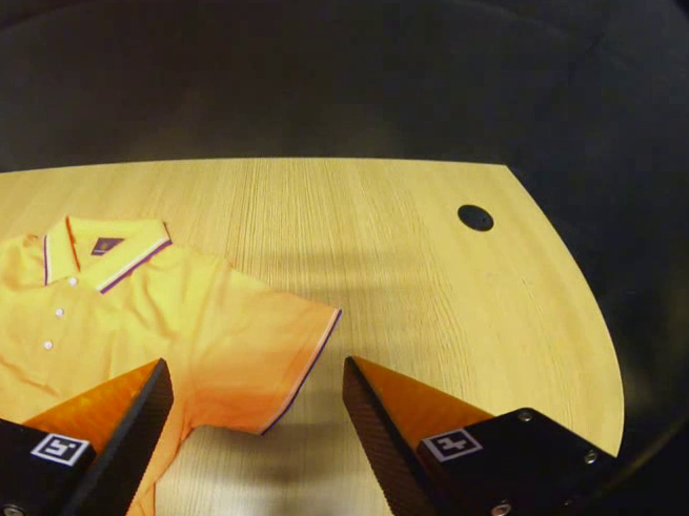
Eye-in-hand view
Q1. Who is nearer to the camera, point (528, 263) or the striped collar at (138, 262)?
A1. The striped collar at (138, 262).

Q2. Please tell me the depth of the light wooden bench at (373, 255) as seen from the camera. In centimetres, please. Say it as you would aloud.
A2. Thirty-five centimetres.

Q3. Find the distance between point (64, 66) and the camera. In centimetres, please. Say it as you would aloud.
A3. Twenty-five centimetres.

